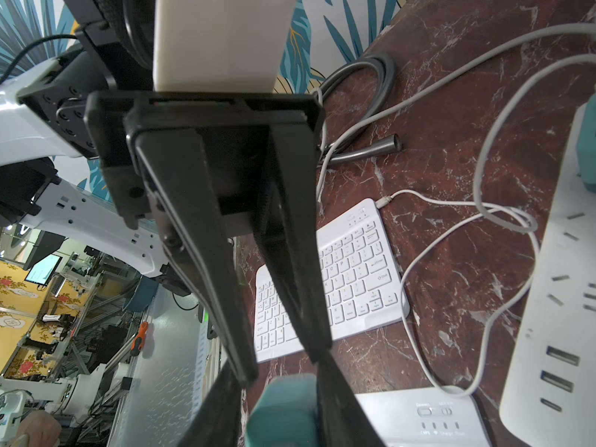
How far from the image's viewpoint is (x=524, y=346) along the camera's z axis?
173 millimetres

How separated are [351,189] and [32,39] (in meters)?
0.672

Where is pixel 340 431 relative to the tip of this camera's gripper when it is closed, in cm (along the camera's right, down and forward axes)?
(1.8, -0.2, -3.3)

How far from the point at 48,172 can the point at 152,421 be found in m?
0.509

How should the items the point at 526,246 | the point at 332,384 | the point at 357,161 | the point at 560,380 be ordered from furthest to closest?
the point at 357,161
the point at 526,246
the point at 560,380
the point at 332,384

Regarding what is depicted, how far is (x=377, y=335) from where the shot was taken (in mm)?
268

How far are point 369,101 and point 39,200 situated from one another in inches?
20.08

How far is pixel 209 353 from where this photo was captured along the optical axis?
1.536 feet

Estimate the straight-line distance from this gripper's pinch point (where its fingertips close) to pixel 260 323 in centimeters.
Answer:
32.8

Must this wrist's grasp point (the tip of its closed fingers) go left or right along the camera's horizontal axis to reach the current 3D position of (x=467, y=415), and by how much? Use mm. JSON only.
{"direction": "right", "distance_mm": 129}

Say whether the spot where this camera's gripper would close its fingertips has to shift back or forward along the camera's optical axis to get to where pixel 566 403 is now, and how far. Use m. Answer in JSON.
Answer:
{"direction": "forward", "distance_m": 0.058}

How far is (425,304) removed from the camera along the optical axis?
24.8 cm

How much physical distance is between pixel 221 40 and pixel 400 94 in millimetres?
375

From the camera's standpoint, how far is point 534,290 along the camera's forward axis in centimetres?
18.1

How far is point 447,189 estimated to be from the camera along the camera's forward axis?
279mm

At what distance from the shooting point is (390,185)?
33.5 cm

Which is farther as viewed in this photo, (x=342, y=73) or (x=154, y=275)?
(x=342, y=73)

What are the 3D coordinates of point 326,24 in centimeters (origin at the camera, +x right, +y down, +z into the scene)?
(6.0, -39.8, 53.9)

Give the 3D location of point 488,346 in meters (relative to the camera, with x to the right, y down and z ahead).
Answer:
(0.144, 0.087, 0.205)

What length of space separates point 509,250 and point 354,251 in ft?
0.484

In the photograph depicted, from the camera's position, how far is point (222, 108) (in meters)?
0.099

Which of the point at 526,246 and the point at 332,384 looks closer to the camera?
the point at 332,384

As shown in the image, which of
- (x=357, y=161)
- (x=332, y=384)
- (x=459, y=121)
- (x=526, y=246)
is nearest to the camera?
(x=332, y=384)

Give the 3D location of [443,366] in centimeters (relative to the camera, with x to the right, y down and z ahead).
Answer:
(11.9, 11.0, 22.0)

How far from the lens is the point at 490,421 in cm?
18.9

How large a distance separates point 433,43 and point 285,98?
388mm

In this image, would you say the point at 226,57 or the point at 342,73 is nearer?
the point at 226,57
